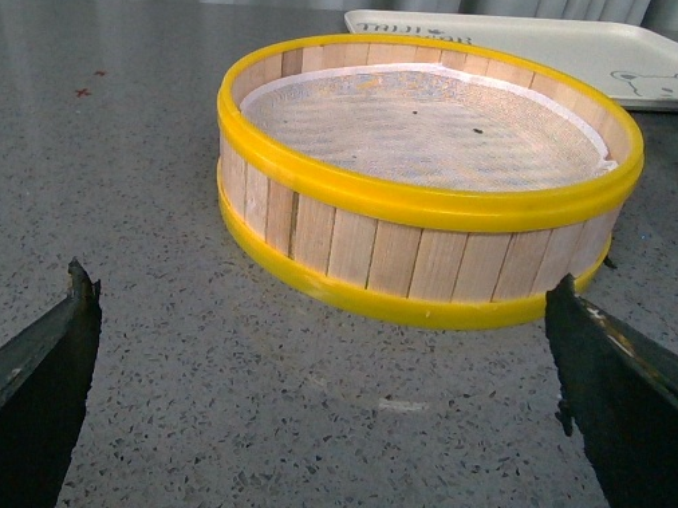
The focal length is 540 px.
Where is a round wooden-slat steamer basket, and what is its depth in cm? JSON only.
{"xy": [397, 252], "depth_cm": 21.5}
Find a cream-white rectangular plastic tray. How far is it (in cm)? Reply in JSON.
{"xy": [629, 62], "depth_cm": 60.0}
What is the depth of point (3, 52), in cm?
52.3
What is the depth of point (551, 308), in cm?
9.8
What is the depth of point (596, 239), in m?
0.236
